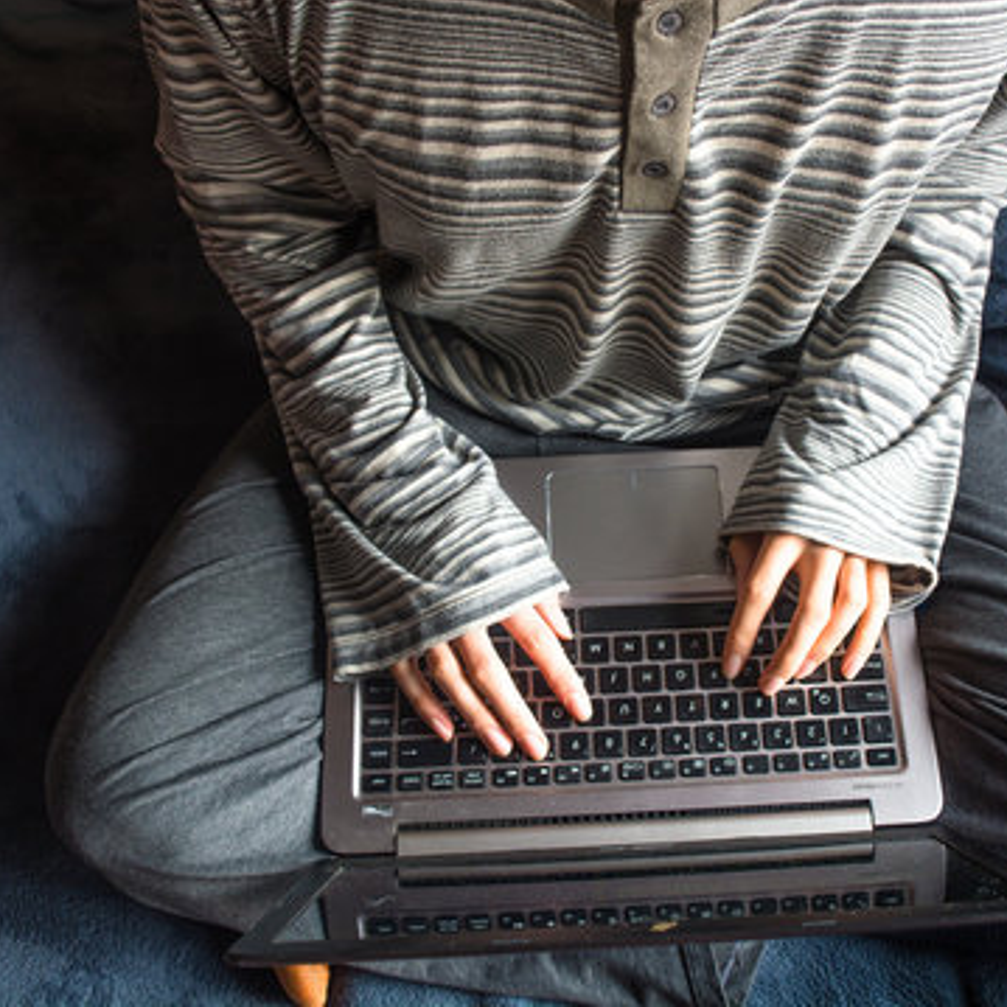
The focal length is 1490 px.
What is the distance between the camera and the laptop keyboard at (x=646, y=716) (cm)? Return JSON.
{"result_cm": 80.3}
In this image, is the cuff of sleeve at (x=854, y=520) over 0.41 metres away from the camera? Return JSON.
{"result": true}
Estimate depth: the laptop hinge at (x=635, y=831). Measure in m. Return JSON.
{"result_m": 0.781}
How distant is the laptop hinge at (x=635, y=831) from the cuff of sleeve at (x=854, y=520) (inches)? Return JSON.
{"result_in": 7.8}
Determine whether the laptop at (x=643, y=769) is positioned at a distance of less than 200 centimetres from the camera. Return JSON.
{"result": true}
